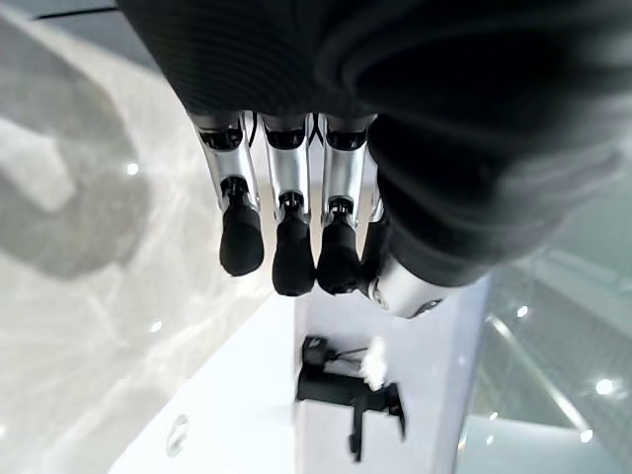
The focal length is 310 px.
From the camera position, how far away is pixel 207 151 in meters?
0.12

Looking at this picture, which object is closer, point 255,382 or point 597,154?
point 597,154

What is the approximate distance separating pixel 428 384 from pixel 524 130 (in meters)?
0.64

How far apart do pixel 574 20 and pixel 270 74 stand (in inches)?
2.09

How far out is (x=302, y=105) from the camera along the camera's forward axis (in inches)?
2.92

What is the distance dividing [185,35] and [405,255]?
0.231ft

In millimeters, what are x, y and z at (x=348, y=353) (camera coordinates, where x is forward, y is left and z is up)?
(588, -50, -186)

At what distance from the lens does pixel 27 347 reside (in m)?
0.10

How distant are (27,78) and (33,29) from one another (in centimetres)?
1.6

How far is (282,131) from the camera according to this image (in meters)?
0.12

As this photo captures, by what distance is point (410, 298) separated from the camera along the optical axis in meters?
0.10

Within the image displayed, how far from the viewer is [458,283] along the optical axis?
3.25 inches

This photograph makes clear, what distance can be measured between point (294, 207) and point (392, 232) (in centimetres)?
7.1

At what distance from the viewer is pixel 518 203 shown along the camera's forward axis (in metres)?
0.05

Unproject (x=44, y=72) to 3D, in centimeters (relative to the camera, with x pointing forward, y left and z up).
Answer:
(9.8, 8.9, 5.9)

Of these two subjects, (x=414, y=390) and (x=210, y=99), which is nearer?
(x=210, y=99)

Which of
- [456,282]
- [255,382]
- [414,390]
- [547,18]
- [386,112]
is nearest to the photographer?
[547,18]

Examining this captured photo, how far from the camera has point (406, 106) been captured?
54 mm

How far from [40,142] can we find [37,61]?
0.03 m

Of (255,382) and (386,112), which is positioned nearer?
(386,112)

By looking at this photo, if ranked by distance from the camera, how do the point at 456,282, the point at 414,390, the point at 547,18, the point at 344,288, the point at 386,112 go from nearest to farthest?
1. the point at 547,18
2. the point at 386,112
3. the point at 456,282
4. the point at 344,288
5. the point at 414,390

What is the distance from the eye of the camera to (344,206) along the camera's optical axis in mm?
140

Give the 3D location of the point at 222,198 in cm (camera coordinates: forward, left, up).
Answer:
(12.7, 4.1, 2.3)
